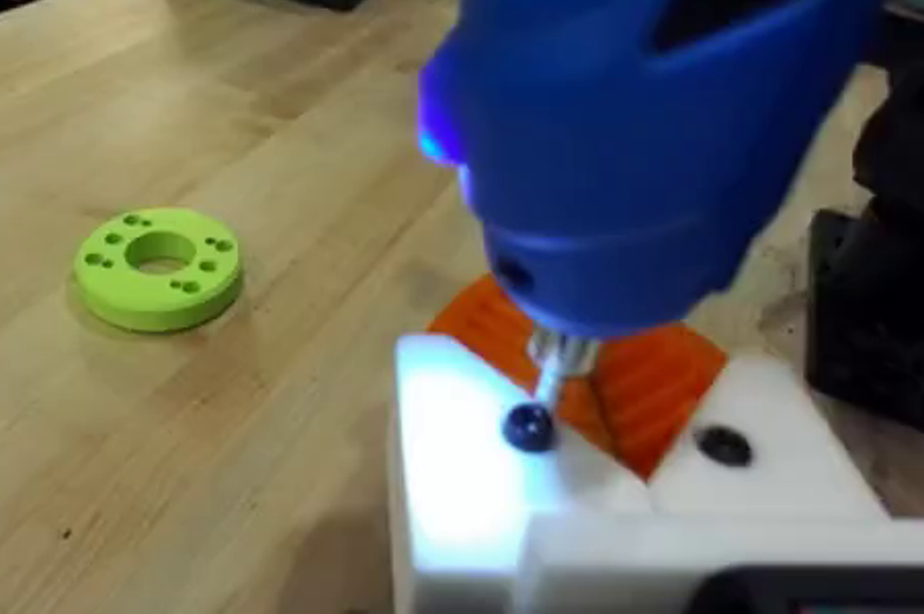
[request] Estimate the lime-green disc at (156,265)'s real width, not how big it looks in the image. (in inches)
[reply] About 3.4 in
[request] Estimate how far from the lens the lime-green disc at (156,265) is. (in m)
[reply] About 0.430 m
